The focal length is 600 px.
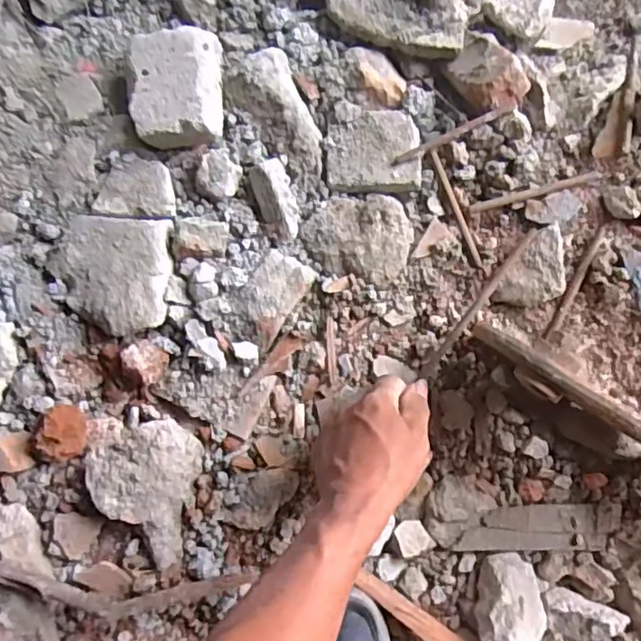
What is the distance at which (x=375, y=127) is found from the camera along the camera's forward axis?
537mm

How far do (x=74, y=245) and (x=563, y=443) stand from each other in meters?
0.447

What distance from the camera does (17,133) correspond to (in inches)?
21.76

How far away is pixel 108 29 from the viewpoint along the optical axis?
1.939 feet

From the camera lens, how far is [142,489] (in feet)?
1.597

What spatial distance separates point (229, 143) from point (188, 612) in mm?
404

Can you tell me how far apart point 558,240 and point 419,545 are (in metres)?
0.277

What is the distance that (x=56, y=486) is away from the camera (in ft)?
1.696

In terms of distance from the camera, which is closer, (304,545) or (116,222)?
(304,545)

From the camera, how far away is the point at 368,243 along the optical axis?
514 millimetres

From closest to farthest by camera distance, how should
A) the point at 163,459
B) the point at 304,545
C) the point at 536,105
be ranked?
the point at 304,545, the point at 163,459, the point at 536,105

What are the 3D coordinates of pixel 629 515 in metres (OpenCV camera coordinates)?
(0.260, 0.163, 0.508)

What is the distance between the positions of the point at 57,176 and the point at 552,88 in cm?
45.1

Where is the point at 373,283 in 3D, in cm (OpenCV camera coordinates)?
(4.5, -3.2, 51.5)

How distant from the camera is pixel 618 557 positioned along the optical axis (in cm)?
50.7

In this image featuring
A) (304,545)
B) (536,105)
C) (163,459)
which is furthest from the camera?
(536,105)

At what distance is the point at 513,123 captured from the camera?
51.7cm

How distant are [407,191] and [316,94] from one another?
0.122 m

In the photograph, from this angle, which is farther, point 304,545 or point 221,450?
point 221,450

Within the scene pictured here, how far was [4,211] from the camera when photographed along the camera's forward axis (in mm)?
549

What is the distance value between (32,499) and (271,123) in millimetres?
386

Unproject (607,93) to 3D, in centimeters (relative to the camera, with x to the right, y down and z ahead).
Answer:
(24.8, -19.7, 52.3)

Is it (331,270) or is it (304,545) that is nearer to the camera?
(304,545)
